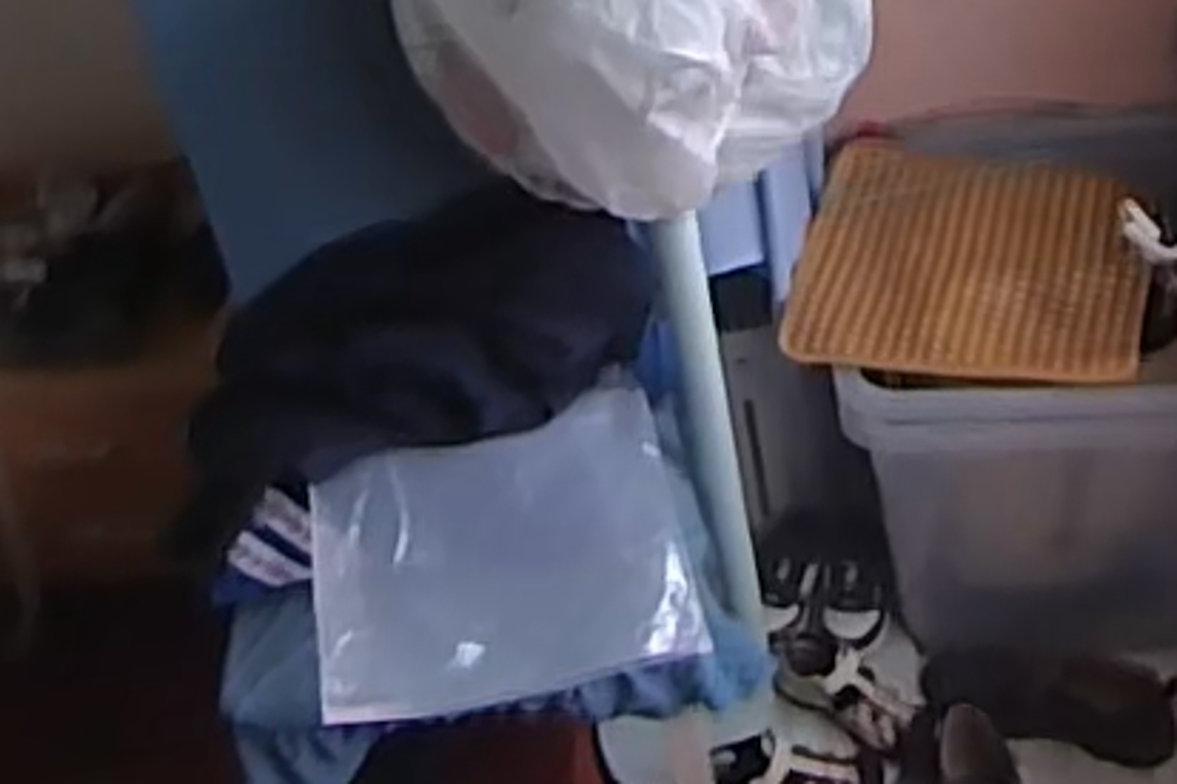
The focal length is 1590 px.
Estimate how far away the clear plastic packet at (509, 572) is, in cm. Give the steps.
Endpoints: (312, 607), (679, 509)
Physical size ≈ 35.8 cm
Apparent size = sqrt((679 - 312)^2 + (607 - 509)^2) = 380 px
Depth = focal length * physical size / apparent size = 1590 * 35.8 / 380 = 149.8 cm
